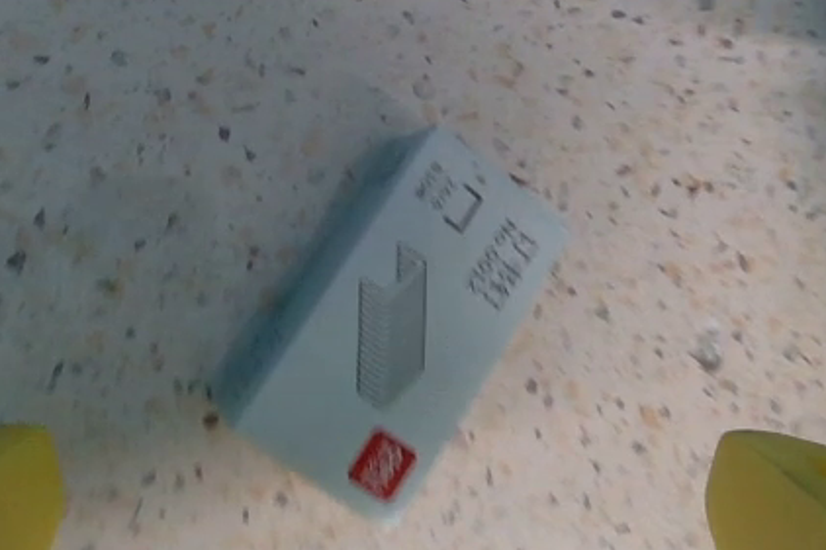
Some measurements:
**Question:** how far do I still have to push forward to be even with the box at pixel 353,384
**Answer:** ~2.0 cm.

